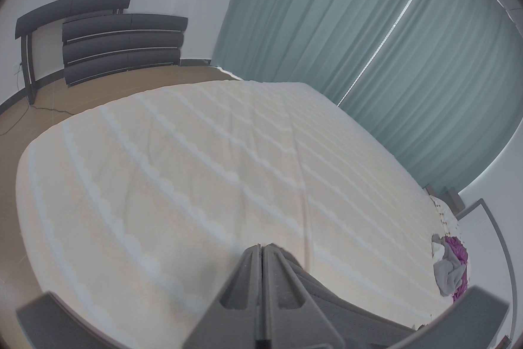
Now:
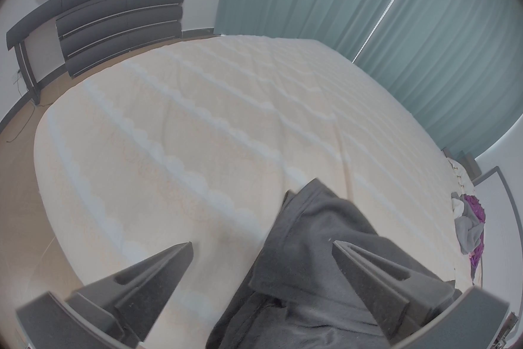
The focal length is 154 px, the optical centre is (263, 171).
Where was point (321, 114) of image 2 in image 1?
[290, 181]
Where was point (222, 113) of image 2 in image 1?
[185, 186]
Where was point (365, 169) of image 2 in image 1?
[329, 240]
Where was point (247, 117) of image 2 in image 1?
[210, 191]
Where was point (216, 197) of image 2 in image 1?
[168, 281]
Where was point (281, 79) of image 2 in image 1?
[255, 139]
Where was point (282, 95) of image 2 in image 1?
[252, 160]
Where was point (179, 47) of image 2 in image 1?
[160, 95]
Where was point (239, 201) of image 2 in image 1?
[189, 286]
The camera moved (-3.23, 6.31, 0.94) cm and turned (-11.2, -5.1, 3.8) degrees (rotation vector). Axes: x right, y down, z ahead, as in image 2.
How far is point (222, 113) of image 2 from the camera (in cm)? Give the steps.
Same point in image 1: (185, 186)
Lens distortion: too large to triangulate
Depth ≈ 18.8 cm
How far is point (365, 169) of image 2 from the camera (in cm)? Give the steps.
Same point in image 1: (329, 240)
Lens distortion: too large to triangulate
Depth ≈ 22.6 cm
